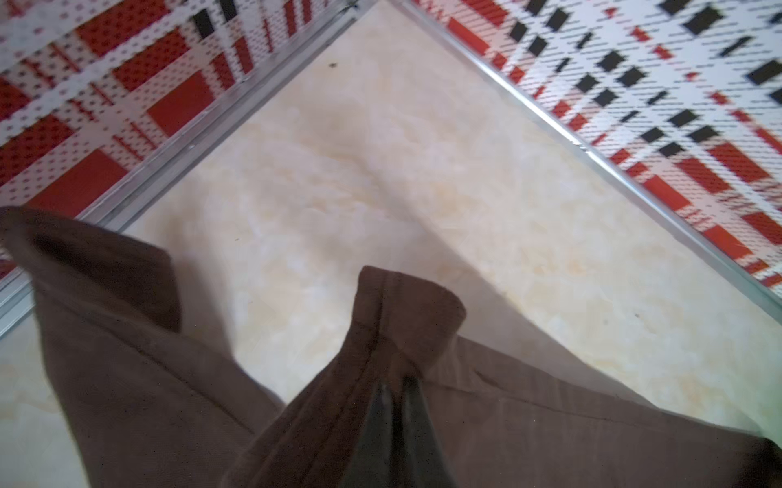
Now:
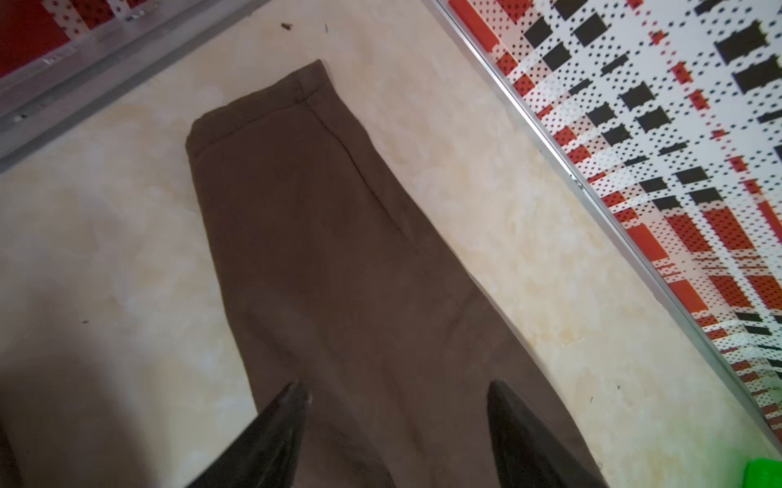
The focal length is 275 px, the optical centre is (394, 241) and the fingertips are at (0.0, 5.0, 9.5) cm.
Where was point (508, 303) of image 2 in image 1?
[511, 238]
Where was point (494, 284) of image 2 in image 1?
[498, 224]
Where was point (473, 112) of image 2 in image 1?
[472, 101]
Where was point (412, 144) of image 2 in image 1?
[424, 128]
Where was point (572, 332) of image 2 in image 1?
[579, 264]
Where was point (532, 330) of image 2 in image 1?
[537, 261]
